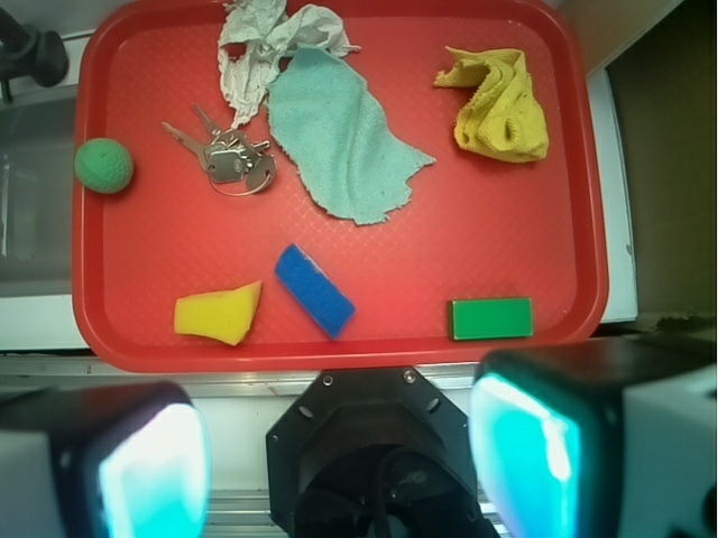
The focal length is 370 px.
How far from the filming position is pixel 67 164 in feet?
0.910

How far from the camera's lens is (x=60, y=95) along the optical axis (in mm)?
279

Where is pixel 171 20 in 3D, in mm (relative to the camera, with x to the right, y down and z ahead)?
(-135, -202, 277)

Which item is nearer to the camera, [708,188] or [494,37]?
[708,188]

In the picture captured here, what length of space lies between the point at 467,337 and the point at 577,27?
0.889 feet

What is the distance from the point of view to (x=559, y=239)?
0.942 feet

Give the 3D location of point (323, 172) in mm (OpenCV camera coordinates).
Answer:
(-13, -75, 270)

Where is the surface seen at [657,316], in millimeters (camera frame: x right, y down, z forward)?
(254, 34, 277)

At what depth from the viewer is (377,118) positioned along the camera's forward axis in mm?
261

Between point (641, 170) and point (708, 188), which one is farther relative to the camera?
point (641, 170)

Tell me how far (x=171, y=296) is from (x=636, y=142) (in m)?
0.388

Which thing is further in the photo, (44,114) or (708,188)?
(44,114)

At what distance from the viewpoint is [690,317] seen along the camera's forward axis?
25.2 cm

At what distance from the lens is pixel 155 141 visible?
0.276 metres

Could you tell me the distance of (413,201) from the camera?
0.282 metres

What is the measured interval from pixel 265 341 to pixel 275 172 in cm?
12.6

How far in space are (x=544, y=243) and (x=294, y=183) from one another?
0.659 ft

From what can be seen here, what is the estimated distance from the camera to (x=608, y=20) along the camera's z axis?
254 millimetres

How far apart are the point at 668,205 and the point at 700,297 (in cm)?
7.3

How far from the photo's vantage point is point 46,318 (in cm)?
27.1

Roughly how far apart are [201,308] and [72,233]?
11.6cm
